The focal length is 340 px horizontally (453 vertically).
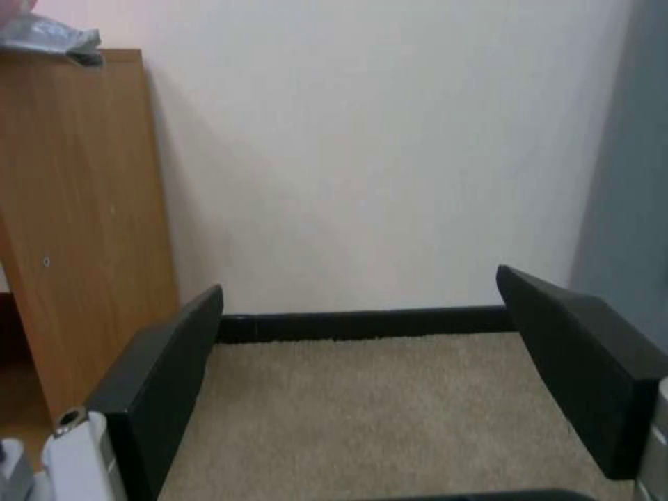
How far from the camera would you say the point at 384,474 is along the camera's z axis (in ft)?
1.73

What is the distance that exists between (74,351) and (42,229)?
11.6 cm

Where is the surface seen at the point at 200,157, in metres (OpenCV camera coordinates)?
(-0.245, -0.130, 0.615)

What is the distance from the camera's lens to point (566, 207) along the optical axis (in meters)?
0.67

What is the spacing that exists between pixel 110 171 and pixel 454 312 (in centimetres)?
65.3

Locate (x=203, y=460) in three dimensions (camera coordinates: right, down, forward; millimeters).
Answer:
(-210, 248, 535)

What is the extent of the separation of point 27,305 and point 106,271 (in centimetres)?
12.3

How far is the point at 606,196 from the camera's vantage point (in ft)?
2.05

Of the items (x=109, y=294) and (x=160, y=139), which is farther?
(x=160, y=139)

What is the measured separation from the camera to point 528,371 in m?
0.69

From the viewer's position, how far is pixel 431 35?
0.56 m

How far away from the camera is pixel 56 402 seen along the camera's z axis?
0.37 m

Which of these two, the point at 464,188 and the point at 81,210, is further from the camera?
the point at 464,188

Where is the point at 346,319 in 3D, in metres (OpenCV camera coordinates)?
(0.024, 0.106, 0.729)

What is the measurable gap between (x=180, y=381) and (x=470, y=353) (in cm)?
71.3

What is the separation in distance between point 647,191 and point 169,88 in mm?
797

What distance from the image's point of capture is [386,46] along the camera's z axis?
0.57 metres

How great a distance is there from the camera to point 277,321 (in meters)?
0.72

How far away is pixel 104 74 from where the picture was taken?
0.45 m

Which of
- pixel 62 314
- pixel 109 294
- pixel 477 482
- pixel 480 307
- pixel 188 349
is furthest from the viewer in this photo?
pixel 480 307

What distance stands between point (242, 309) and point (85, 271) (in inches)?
13.10

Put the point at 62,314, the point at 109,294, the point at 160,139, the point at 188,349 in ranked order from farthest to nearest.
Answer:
1. the point at 160,139
2. the point at 109,294
3. the point at 62,314
4. the point at 188,349

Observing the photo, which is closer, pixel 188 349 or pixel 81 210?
pixel 188 349
